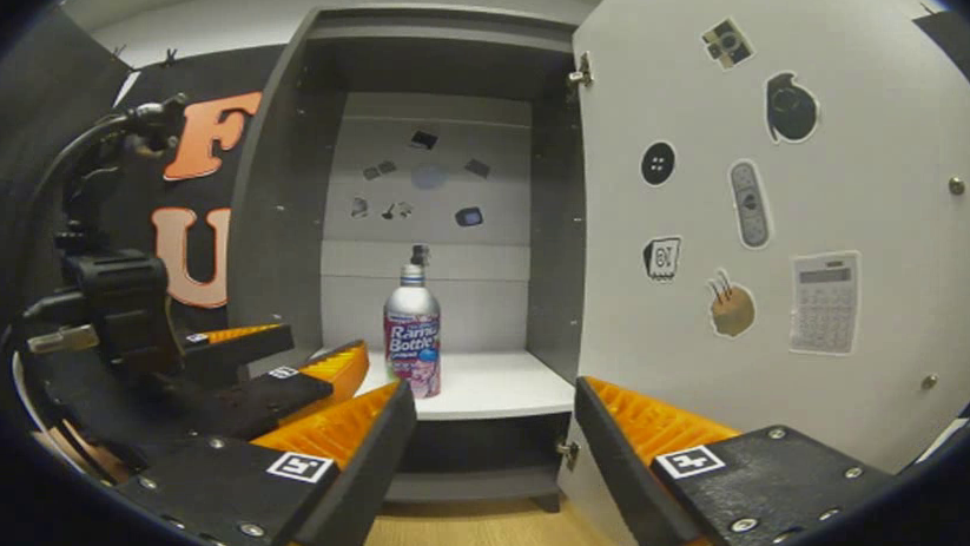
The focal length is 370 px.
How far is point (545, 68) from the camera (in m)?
0.534
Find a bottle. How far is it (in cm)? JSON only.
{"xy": [413, 336], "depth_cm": 39.8}
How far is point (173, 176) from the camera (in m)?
0.711
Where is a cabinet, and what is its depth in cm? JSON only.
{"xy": [286, 159], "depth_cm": 40.6}
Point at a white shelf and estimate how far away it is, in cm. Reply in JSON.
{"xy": [494, 386], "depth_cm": 47.3}
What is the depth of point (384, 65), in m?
0.528
